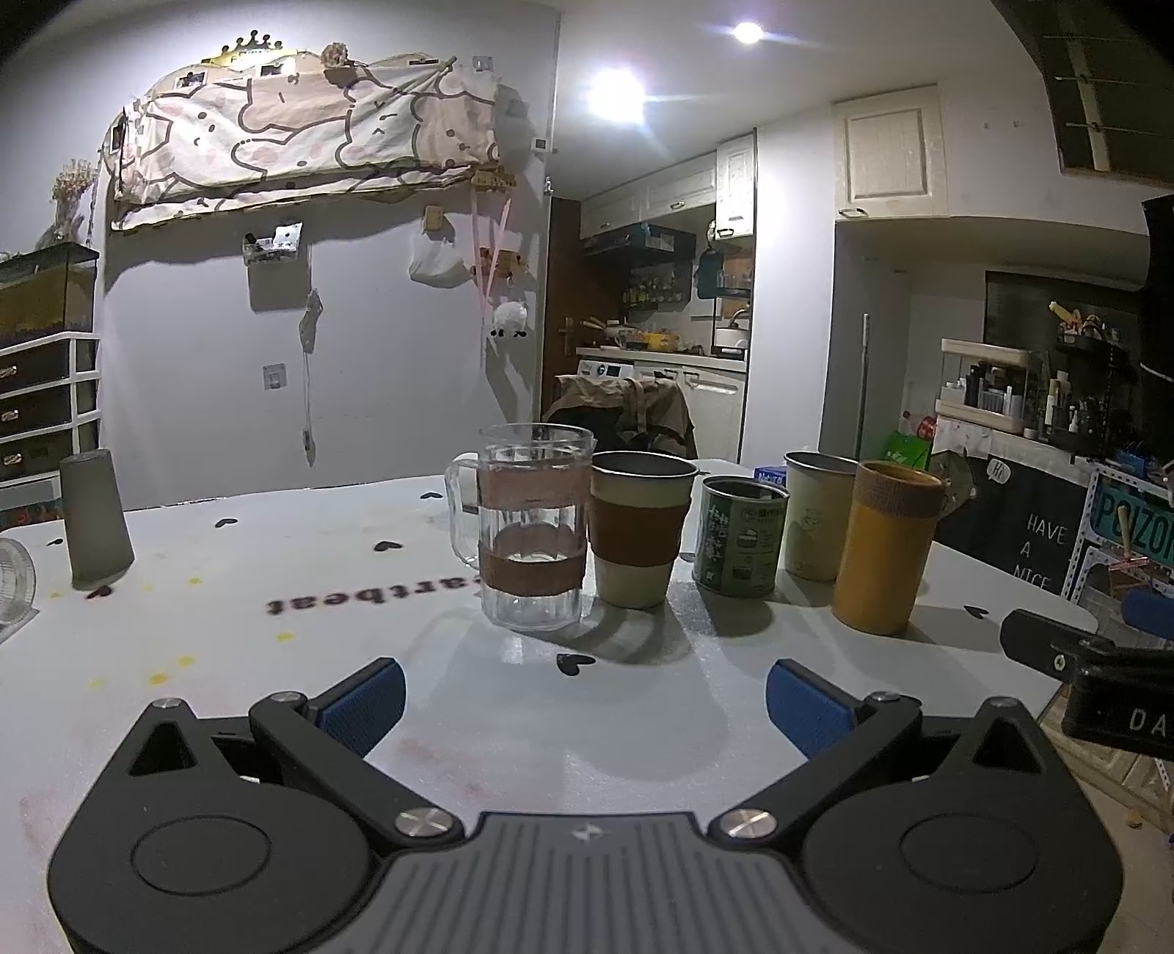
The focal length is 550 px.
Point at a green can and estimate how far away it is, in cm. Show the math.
Location: (739, 538)
Edges: (699, 532), (780, 541)
Span in pixels = sqrt((780 - 699)**2 + (541 - 532)**2) = 81 px
Actual span ~ 6.5 cm
Depth = focal length * actual span / span in pixels = 550 * 6.5 / 81 = 44.1 cm
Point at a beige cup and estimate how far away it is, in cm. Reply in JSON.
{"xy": [642, 494], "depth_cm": 35.8}
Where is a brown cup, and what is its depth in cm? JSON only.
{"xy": [899, 501], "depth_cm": 32.7}
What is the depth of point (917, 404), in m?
1.853
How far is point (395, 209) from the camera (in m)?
1.041
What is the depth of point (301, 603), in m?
0.364
